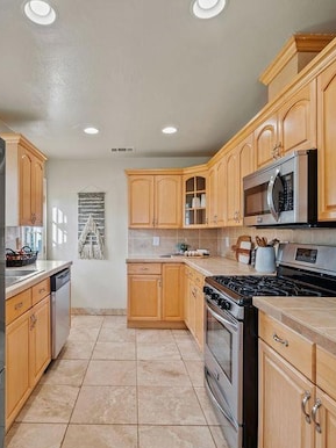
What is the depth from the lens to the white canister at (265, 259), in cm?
263.1
